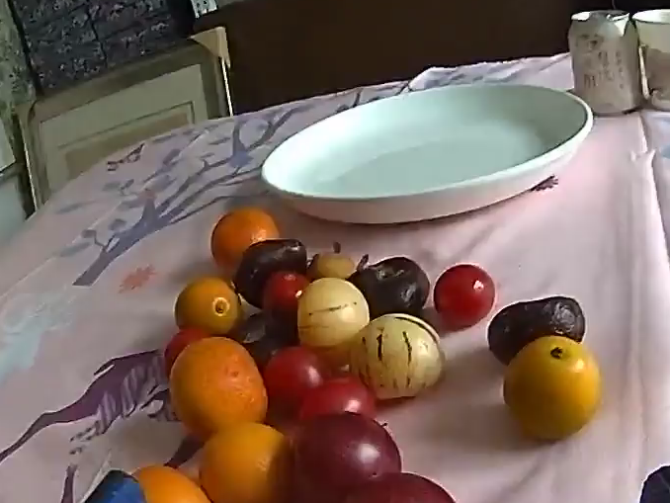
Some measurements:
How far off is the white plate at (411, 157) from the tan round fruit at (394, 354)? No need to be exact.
Close to 28 centimeters.
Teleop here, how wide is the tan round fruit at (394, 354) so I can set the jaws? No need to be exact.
Probably around 4 centimeters.
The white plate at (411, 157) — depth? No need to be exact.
Looks like 49 centimeters.
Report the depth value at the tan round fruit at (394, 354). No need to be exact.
The tan round fruit at (394, 354) sits about 24 centimeters away.
